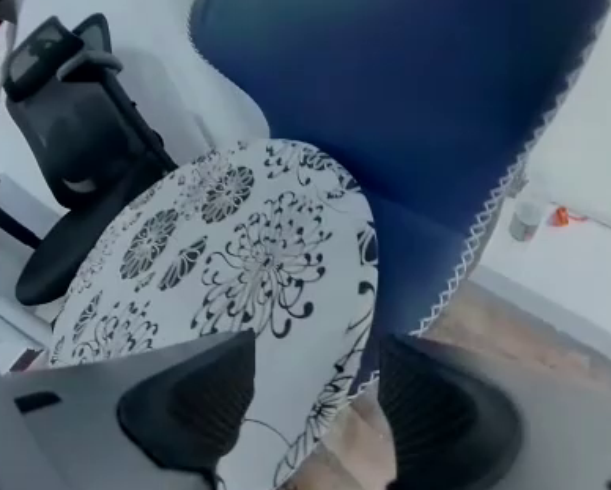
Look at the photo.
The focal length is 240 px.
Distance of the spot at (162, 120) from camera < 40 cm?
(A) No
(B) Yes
(A) No
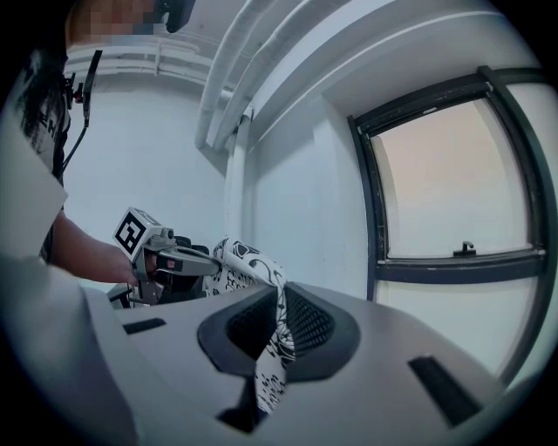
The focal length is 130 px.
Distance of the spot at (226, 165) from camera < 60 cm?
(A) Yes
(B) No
(B) No
